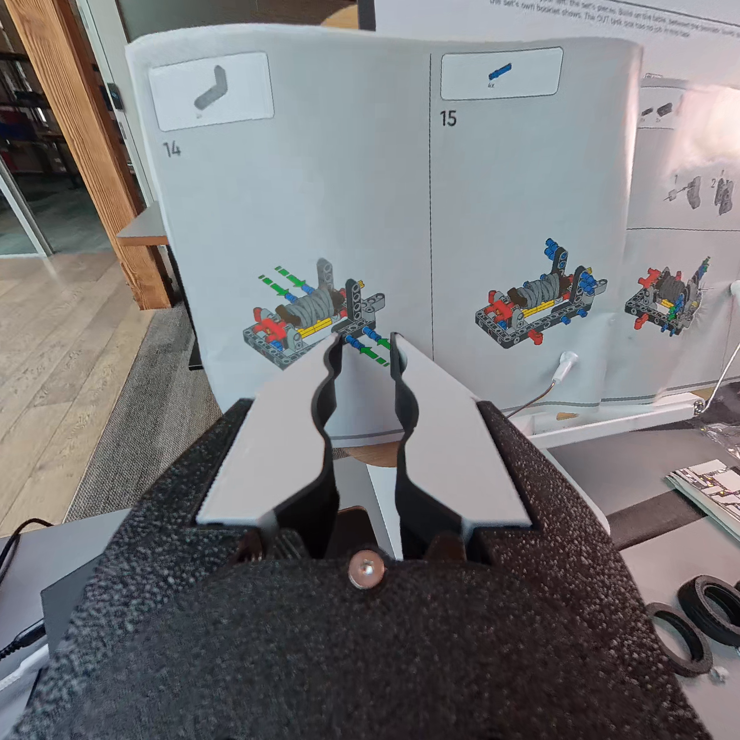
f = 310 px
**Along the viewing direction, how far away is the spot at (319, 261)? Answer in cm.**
Approx. 15.2 cm.

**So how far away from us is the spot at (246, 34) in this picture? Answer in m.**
Approx. 0.124 m.

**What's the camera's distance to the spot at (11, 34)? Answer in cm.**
Approx. 324.3 cm.

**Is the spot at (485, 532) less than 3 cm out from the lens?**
No.

